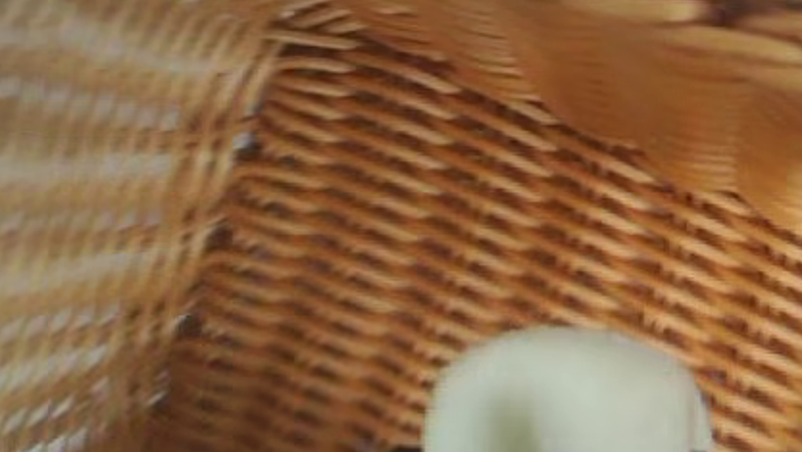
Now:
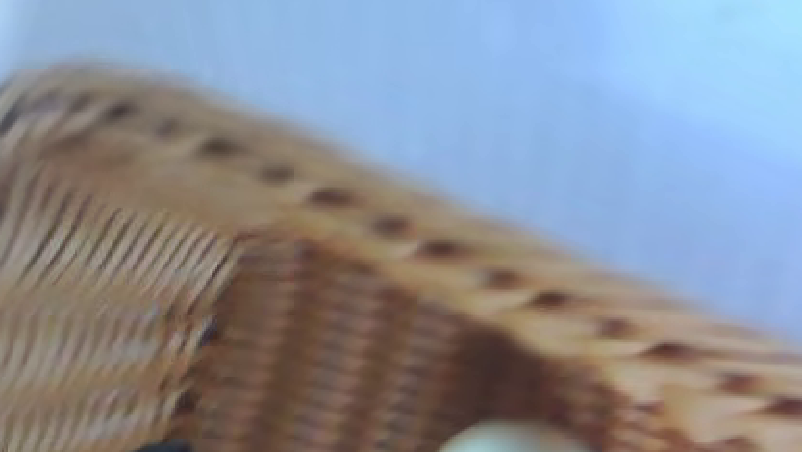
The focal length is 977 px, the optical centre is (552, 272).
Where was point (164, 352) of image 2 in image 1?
[189, 171]
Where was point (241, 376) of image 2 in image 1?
[286, 201]
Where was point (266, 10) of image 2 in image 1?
out of view
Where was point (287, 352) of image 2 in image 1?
[342, 176]
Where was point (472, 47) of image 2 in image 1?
out of view
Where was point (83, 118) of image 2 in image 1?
out of view
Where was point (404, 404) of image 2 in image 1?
[489, 244]
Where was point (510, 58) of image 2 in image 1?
out of view
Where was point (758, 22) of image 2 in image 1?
out of view
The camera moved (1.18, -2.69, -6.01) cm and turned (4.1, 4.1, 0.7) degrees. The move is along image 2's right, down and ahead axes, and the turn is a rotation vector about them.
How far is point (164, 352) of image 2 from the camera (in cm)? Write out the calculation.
Same point in image 1: (189, 171)
Lens distortion: small
Corrected for the turn = (189, 171) rotated by (-4.1, -4.1, -0.7) degrees = (108, 244)
Parallax in y = 244 - 352 = -108 px
Pixels from centre = 244 - 272 = -28 px
Depth = (focal length · move down - pixels from centre · move ahead) / parallax = (977 · (-2.69) - (-28) · (-6.01)) / (-108) = (-2628.13 - 168.28) / (-108) = -2796.41 / (-108) = 25.9 cm
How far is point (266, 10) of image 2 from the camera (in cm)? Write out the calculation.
Same point in image 1: out of view, so can't triangulate
Depth ≈ 26.4 cm
